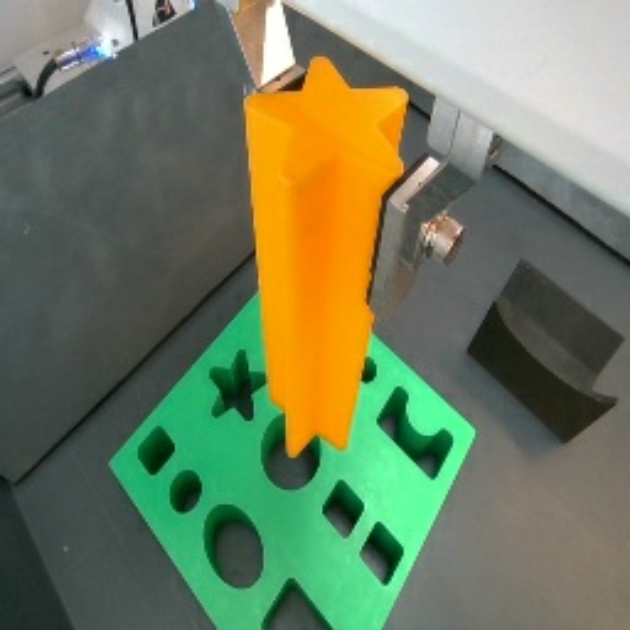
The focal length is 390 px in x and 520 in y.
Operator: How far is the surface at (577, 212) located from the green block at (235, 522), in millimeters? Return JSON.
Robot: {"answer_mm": 528}
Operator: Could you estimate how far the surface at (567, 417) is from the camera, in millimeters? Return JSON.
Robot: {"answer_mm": 377}
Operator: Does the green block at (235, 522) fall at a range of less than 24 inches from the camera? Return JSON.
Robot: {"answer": true}
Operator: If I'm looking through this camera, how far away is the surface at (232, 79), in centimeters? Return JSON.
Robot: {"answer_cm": 44.7}
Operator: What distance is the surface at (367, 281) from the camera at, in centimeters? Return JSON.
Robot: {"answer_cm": 13.8}
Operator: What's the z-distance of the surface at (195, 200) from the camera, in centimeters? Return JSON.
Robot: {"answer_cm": 43.5}
